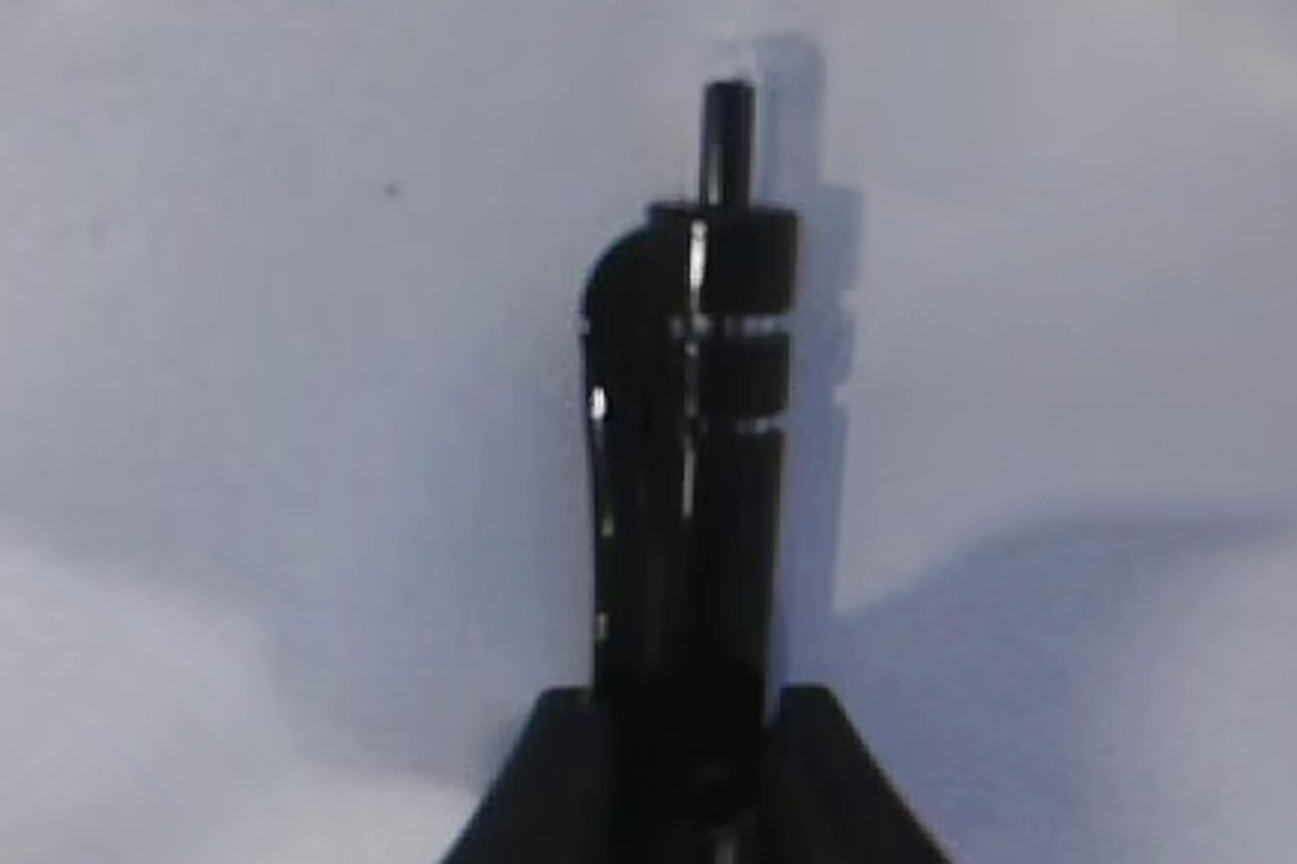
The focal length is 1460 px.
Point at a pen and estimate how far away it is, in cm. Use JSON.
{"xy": [688, 303], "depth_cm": 10.5}
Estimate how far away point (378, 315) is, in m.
0.12
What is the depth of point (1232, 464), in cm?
11.5
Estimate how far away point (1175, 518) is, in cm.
11.6
